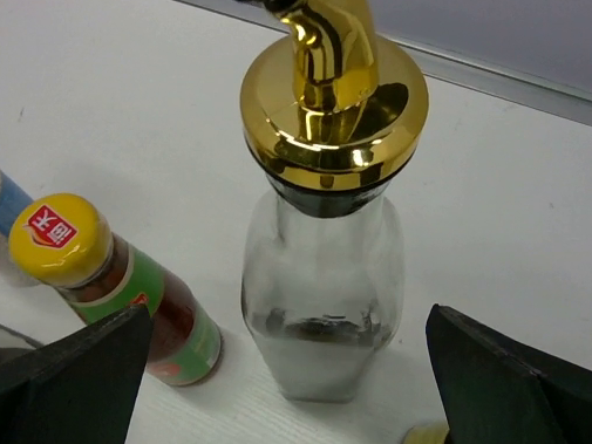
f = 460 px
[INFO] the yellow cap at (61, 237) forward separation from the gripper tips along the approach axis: 2.4 cm.
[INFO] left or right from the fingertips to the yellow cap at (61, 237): Left.
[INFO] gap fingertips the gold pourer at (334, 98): 8.3 cm.
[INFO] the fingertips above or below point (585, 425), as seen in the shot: Above.
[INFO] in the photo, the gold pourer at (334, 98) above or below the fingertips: Above.
